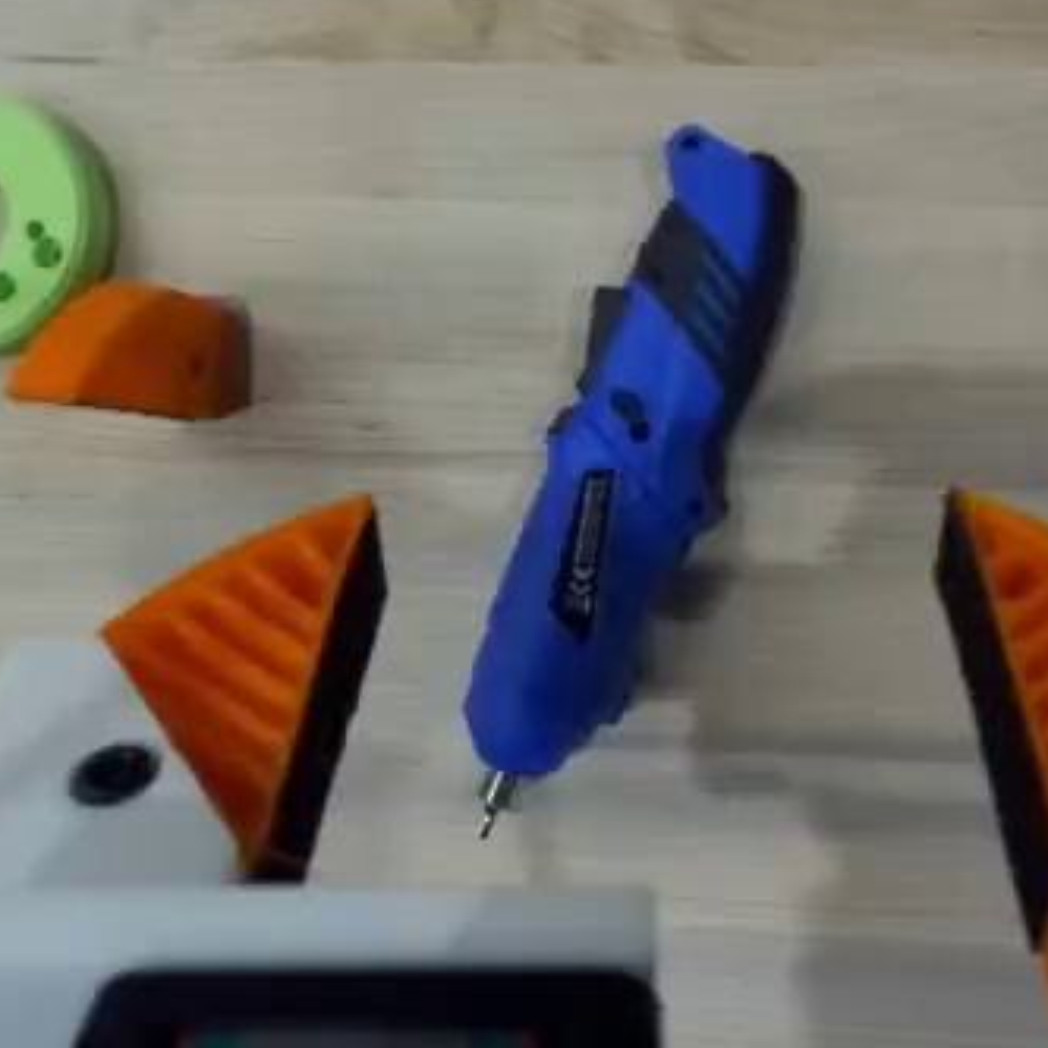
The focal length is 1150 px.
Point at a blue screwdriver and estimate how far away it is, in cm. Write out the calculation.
Location: (627, 501)
Edges: (537, 777), (742, 152)
Apparent size = √((742 − 537)² + (777 − 152)²) = 658 px
Physical size ≈ 19.5 cm
Depth = focal length × physical size / apparent size = 1150 × 19.5 / 658 = 34.1 cm
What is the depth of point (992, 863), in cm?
36.7
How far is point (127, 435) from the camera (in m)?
0.39
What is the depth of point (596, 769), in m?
0.38
